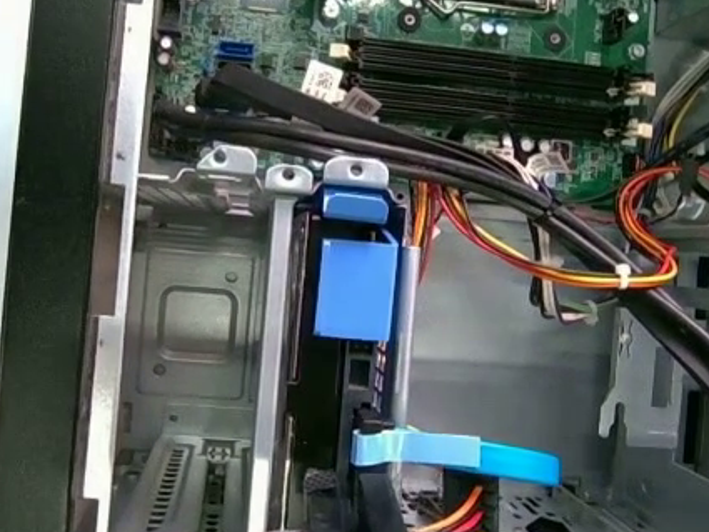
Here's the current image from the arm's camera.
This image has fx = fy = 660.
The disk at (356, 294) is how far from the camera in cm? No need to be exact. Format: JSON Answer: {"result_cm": 18}
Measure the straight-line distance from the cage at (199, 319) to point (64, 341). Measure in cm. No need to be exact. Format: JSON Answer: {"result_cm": 17}
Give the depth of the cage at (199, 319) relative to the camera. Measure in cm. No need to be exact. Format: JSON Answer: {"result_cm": 32}
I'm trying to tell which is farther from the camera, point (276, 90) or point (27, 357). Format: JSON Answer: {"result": "point (276, 90)"}
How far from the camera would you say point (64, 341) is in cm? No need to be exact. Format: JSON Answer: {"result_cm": 15}
